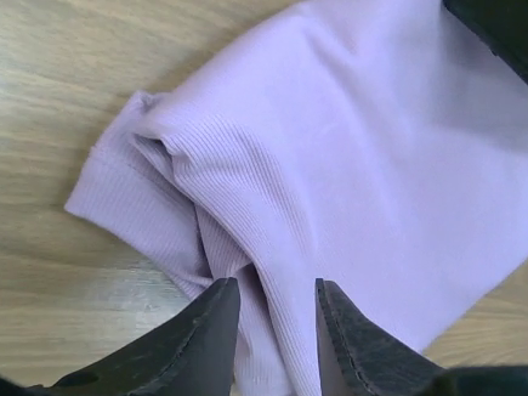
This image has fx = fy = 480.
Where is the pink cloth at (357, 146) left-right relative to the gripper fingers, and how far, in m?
right: 0.035
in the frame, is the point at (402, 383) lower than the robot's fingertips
yes
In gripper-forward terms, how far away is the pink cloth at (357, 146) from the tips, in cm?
8.9
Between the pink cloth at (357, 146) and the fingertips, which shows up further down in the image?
the fingertips
